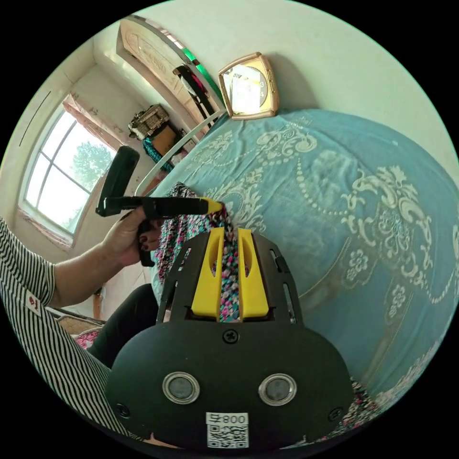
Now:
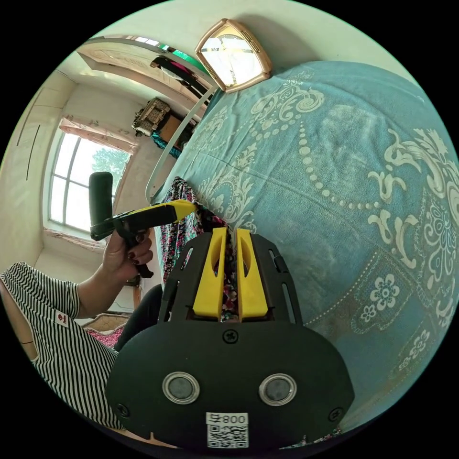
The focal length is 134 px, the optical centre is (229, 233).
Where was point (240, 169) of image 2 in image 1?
[249, 184]
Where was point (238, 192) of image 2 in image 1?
[248, 201]
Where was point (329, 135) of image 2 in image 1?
[318, 170]
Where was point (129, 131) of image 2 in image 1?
[123, 130]
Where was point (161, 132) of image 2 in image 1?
[154, 140]
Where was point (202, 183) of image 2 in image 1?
[209, 191]
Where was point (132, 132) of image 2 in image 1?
[126, 131]
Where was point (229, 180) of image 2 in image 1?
[238, 191]
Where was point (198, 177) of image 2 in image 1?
[202, 185]
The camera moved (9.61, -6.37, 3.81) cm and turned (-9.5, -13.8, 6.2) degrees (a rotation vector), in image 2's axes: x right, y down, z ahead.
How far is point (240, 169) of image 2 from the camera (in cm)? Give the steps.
Match in image 1: (249, 184)
Lens distortion: too large to triangulate
Estimated depth: about 27.9 cm
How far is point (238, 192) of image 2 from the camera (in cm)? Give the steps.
Match in image 1: (248, 201)
Lens distortion: small
Without the rotation = (248, 201) rotated by (9.5, 13.8, -6.2) degrees = (280, 169)
Parallax in x = 280 - 238 = 42 px
Pixels from centre = 280 - 229 = 51 px
Depth = (focal length * move right - pixels from centre * move ahead) / parallax = (134 * 9.61 - 51 * 3.81) / 42 = (1287.74 - 194.31) / 42 = 1093.43 / 42 = 26.0 cm
